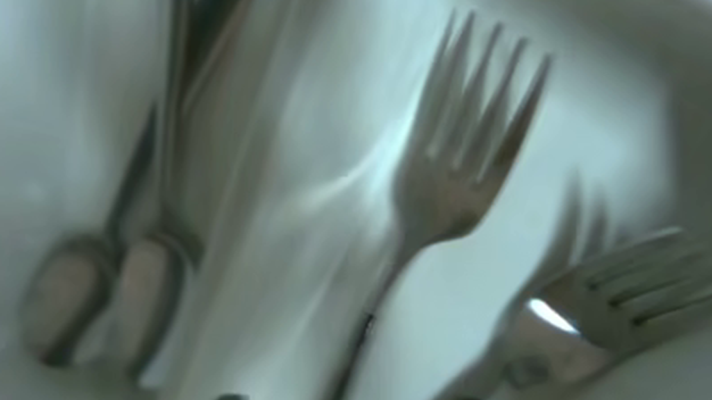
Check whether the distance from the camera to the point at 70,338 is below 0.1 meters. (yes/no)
No
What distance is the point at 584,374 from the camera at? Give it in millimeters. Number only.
148
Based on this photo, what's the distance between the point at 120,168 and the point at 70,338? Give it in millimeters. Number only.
79
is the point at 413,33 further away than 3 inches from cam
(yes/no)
Yes
